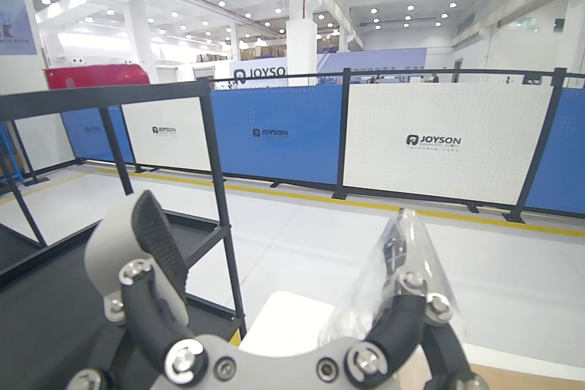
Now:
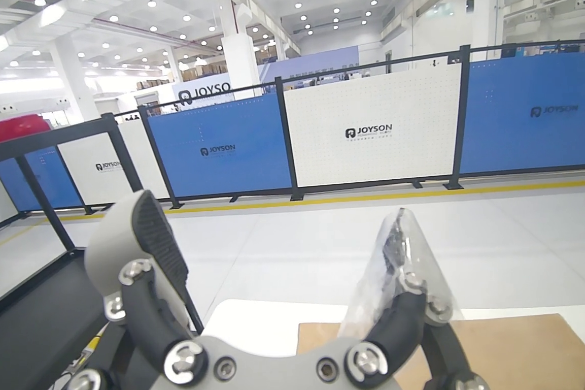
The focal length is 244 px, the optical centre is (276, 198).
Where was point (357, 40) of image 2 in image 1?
[427, 42]
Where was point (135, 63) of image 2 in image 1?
[199, 36]
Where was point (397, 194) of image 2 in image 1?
[447, 214]
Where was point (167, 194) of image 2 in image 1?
[209, 168]
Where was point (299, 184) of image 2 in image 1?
[344, 183]
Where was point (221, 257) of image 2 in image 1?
[255, 241]
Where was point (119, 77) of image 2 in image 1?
[182, 48]
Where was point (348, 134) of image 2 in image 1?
[410, 141]
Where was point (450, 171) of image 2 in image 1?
[514, 201]
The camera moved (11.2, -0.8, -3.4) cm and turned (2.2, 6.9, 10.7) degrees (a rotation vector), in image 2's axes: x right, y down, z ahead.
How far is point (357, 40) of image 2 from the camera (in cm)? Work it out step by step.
In image 1: (427, 42)
Lens distortion: too large to triangulate
Depth ≈ 514.3 cm
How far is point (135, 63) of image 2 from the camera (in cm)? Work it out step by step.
In image 1: (199, 36)
Lens distortion: small
With the camera's turn undone = (199, 36) rotated by (-2.2, -6.9, -10.7) degrees = (138, 61)
Shift in x = 138 - 135 = 3 px, too small to triangulate
Depth ≈ 481.0 cm
